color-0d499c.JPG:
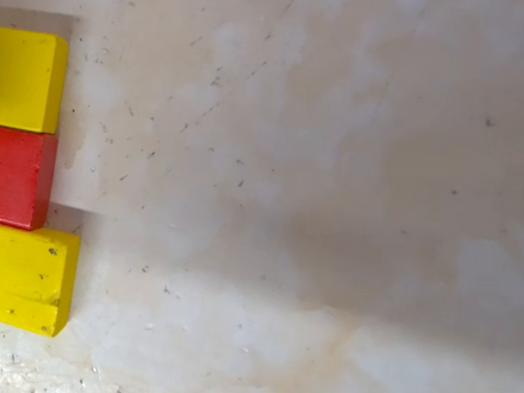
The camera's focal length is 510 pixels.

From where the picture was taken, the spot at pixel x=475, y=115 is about 0.18 m away.
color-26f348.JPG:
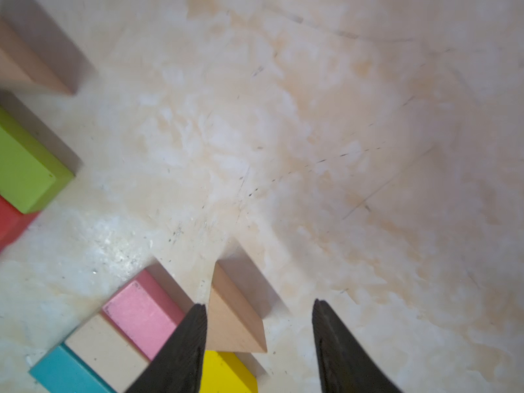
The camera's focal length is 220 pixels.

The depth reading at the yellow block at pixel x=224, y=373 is 0.16 m.
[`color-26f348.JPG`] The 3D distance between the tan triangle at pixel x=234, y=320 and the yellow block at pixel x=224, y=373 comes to 0.05 m.
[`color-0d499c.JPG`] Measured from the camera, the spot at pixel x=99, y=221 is 0.17 m away.
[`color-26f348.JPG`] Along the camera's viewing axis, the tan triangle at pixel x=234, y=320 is 0.14 m out.
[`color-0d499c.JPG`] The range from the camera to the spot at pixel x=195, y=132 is 0.17 m.
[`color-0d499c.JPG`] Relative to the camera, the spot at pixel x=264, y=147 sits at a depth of 0.17 m.
